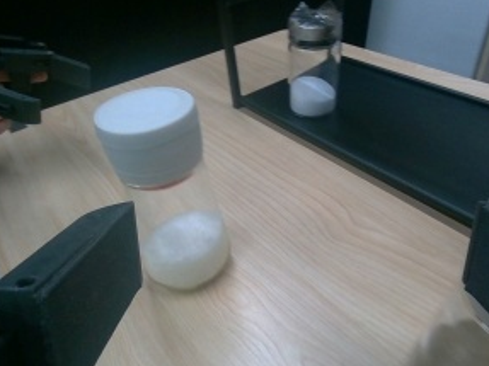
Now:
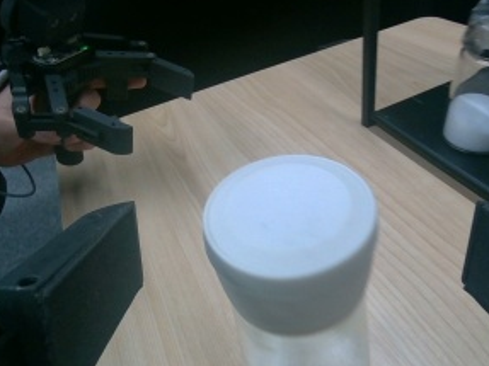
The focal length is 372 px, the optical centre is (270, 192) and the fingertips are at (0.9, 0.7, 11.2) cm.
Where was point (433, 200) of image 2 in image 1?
[282, 150]
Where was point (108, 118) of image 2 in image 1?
[18, 94]
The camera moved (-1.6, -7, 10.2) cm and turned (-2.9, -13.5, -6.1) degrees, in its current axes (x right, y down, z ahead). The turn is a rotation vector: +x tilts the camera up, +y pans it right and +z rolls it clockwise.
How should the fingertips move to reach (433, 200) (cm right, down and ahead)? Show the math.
Match in image 1: (282, 150)
Lens distortion: small
Without the rotation = (282, 150) rotated by (2.9, 13.5, 6.1) degrees = (378, 135)
Shift in y = 135 - 200 = -65 px
Pixels from centre = 135 - 192 = -57 px
Depth = (focal length · move down - pixels from centre · move ahead) / shift = (372 · (-7) - (-57) · 10.2) / (-65) = (-2604 - (-581.4)) / (-65) = -2022.6 / (-65) = 31.1 cm
Right of the camera = (x - centre x) · depth / focal length = (433 - 270) · 31.1 / 372 = 13.6 cm
Down from the camera = (y - centre y) · depth / focal length = (200 - 192) · 31.1 / 372 = 0.7 cm
Offset = (right, down, depth) - fingertips = (13.6, 0.7, 31.1) - (0.9, 0.7, 11.2) = (12.7, 0.0, 19.9) cm
Between the fingers? no
